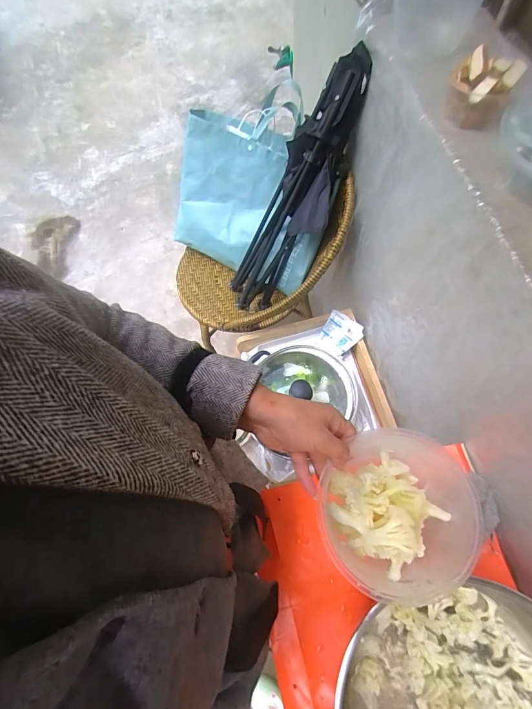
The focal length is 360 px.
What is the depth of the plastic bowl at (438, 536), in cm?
41.4
